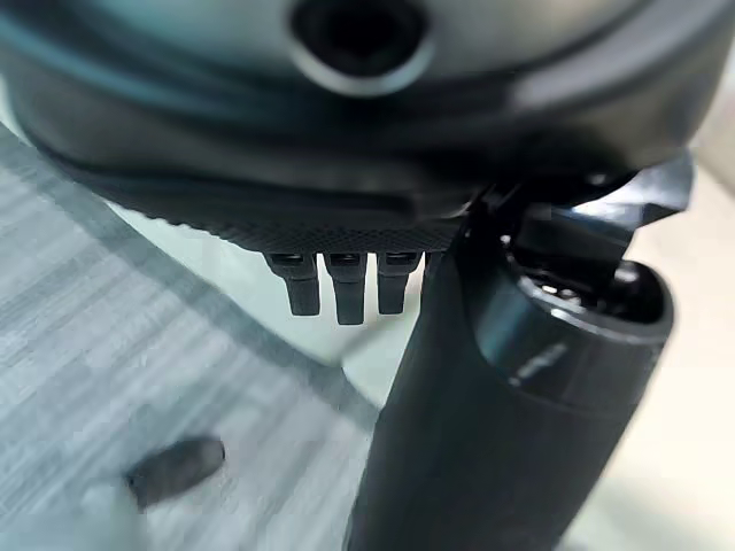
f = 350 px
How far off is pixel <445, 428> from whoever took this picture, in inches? 3 inches.
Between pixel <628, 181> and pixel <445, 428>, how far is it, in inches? 2 inches.
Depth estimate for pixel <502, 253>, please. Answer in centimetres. 6 centimetres.
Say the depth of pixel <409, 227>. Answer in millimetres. 79 millimetres.
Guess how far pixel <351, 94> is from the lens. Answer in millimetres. 50 millimetres.
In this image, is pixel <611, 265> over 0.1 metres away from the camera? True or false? False.
